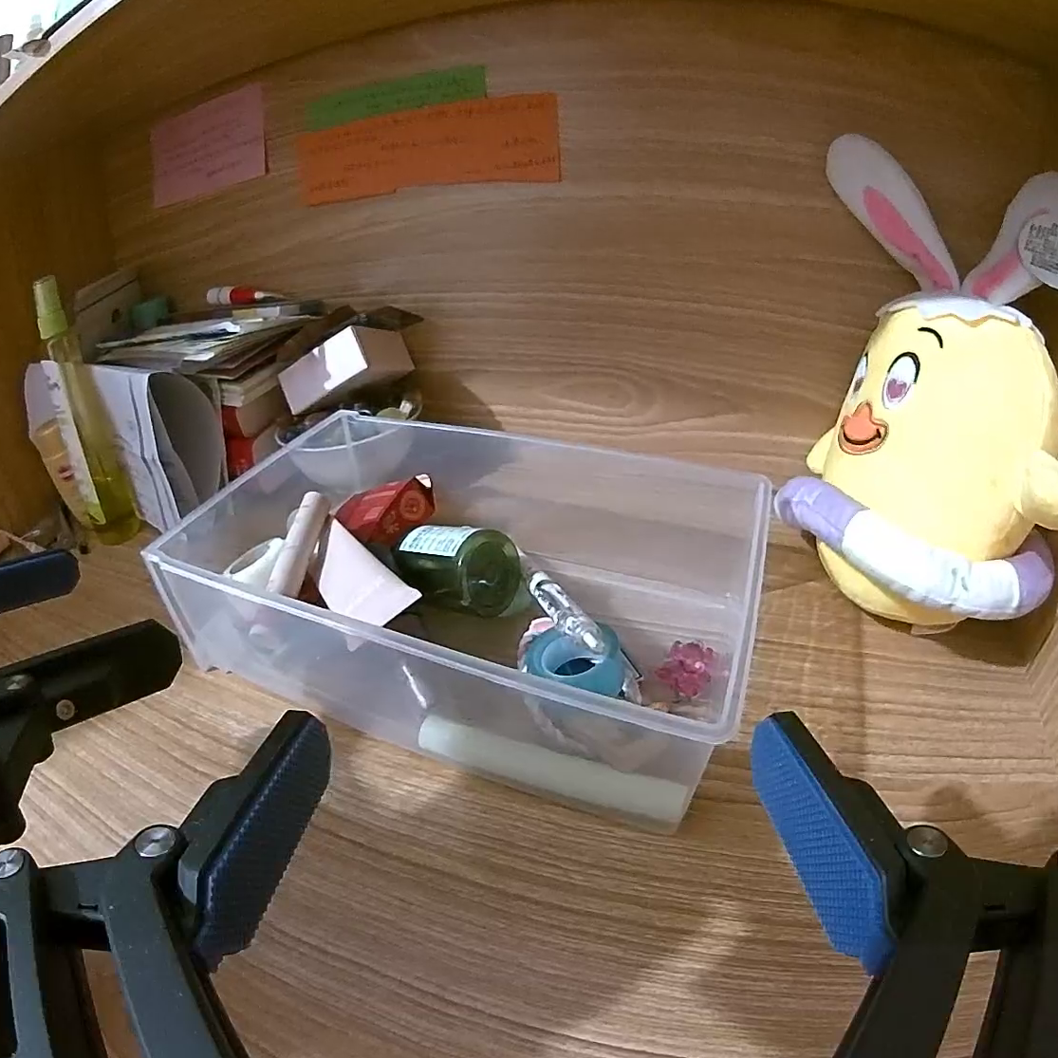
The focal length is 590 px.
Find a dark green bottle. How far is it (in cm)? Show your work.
Position in the image: (460, 566)
Opposite edges: (455, 610), (460, 526)
Apparent span = √((460 - 455)² + (610 - 526)²) = 84 px
Actual span ≈ 3.8 cm
Distance from the camera = focal length × actual span / apparent span = 590 × 3.8 / 84 = 26.7 cm
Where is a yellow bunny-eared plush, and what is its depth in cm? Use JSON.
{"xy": [945, 438], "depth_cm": 20.8}
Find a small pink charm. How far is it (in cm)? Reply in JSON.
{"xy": [687, 670], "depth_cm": 26.0}
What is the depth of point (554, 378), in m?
0.402
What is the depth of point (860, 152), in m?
0.233
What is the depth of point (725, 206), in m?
0.299
